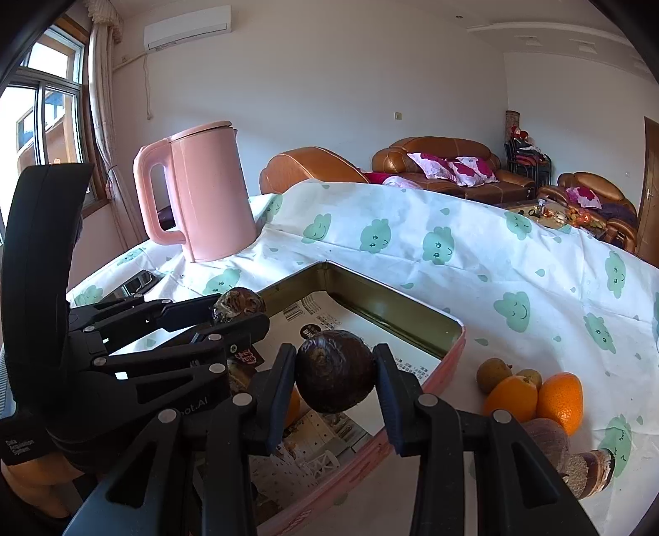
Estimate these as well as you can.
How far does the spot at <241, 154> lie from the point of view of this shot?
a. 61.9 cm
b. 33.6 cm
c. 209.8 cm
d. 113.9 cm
c.
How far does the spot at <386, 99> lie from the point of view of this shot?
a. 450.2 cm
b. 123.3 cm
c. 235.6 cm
c.
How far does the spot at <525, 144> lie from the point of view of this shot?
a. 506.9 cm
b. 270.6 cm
b.
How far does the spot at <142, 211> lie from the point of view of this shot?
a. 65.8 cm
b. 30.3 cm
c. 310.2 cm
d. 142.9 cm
b.
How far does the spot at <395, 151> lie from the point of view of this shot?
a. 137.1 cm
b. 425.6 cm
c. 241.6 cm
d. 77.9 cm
c.
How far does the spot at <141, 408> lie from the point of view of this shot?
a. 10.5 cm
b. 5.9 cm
b.
